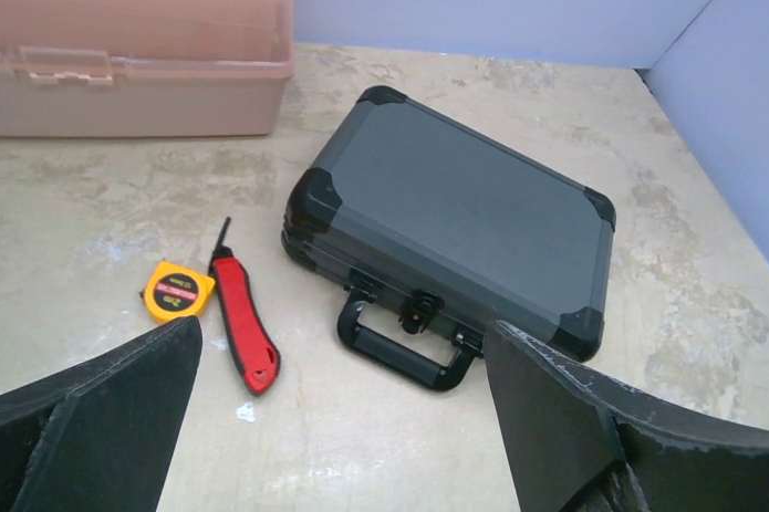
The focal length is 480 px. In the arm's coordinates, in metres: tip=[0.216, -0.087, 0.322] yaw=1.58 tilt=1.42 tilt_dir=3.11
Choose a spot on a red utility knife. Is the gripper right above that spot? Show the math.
Red utility knife: at (257, 357)
Spot straight below the gripper: (272, 473)
Gap right in the image ≈ -0.025 m
Gap up in the image ≈ 0.094 m
Image right, in the arm's axes = (cos(yaw), sin(yaw)) = (cos(1.58), sin(1.58)) = (-0.009, 1.000)
Image up, in the arm's axes = (-sin(yaw), cos(yaw)) = (-1.000, -0.009)
Move = gap right × image right + gap up × image up = -0.025 × (-0.009, 1.000) + 0.094 × (-1.000, -0.009) = (-0.094, -0.026) m
Target = tip + move = (0.216, -0.087) + (-0.094, -0.026) = (0.122, -0.113) m
Length of the move = √((-0.094)² + (-0.026)²) = 0.098 m
Lined up (within 0.02 m)? 0.098 ≥ 0.02, so no
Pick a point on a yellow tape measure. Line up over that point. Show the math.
Yellow tape measure: at (178, 290)
Spot straight below the gripper: (272, 473)
Gap right in the image ≈ -0.106 m
Gap up in the image ≈ 0.152 m
Image right, in the arm's axes = (cos(yaw), sin(yaw)) = (cos(1.58), sin(1.58)) = (-0.009, 1.000)
Image up, in the arm's axes = (-sin(yaw), cos(yaw)) = (-1.000, -0.009)
Move = gap right × image right + gap up × image up = -0.106 × (-0.009, 1.000) + 0.152 × (-1.000, -0.009) = (-0.151, -0.107) m
Target = tip + move = (0.216, -0.087) + (-0.151, -0.107) = (0.065, -0.194) m
Length of the move = √((-0.151)² + (-0.107)²) = 0.185 m
Lined up before moving (within 0.02 m)? 0.185 ≥ 0.02, so no
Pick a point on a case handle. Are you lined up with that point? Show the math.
Case handle: at (364, 341)
Spot straight below the gripper: (272, 473)
Gap right in the image ≈ 0.076 m
Gap up in the image ≈ 0.120 m
Image right, in the arm's axes = (cos(yaw), sin(yaw)) = (cos(1.58), sin(1.58)) = (-0.009, 1.000)
Image up, in the arm's axes = (-sin(yaw), cos(yaw)) = (-1.000, -0.009)
Move = gap right × image right + gap up × image up = 0.076 × (-0.009, 1.000) + 0.120 × (-1.000, -0.009) = (-0.121, 0.075) m
Target = tip + move = (0.216, -0.087) + (-0.121, 0.075) = (0.095, -0.012) m
Length of the move = √((-0.121)² + 0.075²) = 0.142 m
Lined up (within 0.02 m)? 0.142 ≥ 0.02, so no
